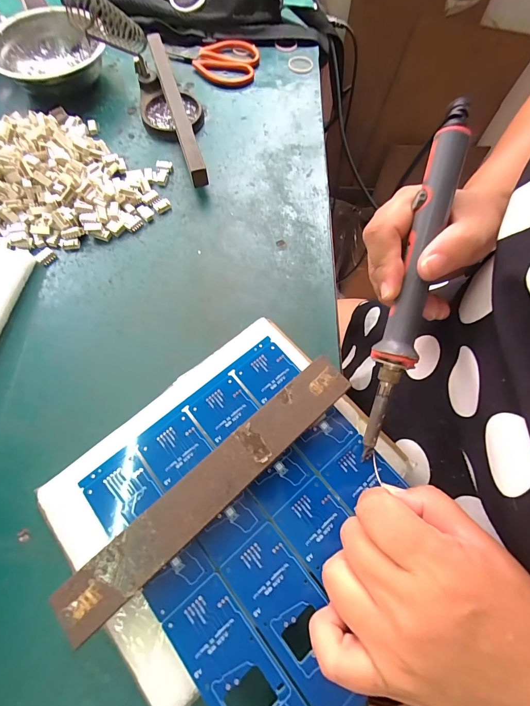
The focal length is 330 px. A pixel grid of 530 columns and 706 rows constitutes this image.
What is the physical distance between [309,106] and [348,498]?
1.380 ft

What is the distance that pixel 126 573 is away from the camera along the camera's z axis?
0.185m

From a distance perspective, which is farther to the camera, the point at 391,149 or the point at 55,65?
the point at 391,149

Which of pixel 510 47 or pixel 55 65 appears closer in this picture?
pixel 55 65

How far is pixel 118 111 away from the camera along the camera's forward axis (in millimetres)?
375

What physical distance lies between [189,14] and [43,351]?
452 millimetres

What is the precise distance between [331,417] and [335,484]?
0.141ft

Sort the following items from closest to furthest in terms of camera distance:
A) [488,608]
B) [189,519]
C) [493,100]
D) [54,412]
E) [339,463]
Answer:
[488,608]
[189,519]
[339,463]
[54,412]
[493,100]

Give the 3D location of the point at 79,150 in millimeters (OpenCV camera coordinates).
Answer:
(-184, -201, 324)

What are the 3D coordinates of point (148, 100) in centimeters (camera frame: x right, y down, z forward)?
(-13.2, -28.6, 36.9)

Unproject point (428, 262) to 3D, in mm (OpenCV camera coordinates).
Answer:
(90, -50, 182)

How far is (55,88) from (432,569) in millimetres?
534

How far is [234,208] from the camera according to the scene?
332 mm

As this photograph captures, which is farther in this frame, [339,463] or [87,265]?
[87,265]

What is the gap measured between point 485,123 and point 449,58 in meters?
0.197

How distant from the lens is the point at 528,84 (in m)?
0.653

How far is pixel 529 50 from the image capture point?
601 mm

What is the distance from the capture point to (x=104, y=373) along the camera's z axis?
26.5 cm

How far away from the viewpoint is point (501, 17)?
21.87 inches

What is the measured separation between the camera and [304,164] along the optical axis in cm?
35.4

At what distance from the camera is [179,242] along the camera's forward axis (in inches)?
12.31

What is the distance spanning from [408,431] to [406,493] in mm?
83

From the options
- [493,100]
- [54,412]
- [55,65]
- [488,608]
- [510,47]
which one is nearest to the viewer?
[488,608]
